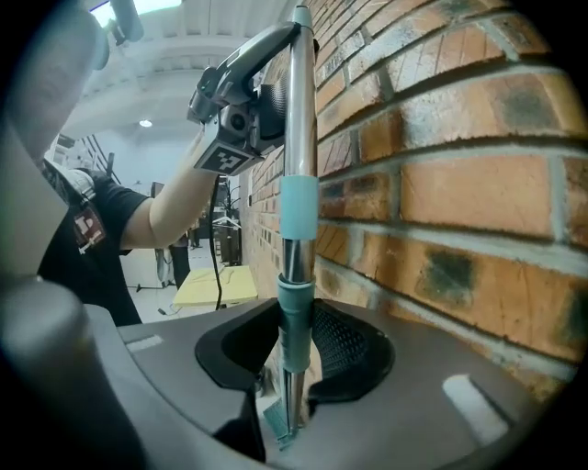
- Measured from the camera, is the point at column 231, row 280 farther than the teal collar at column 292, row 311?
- Yes.
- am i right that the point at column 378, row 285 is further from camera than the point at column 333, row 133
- No.
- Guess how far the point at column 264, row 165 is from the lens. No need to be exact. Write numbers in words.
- Sixty-two centimetres.
